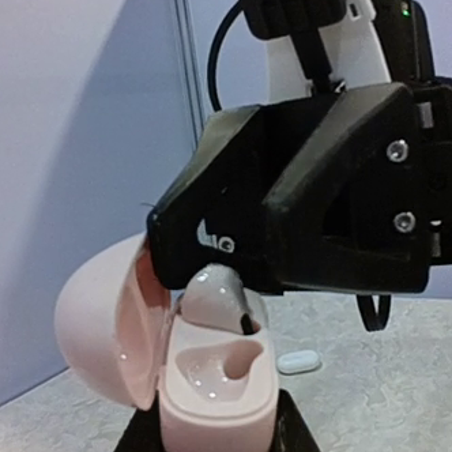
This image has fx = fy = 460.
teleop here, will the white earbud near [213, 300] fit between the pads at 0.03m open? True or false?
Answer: true
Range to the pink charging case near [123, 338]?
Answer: 0.072m
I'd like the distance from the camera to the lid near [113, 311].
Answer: 0.073m
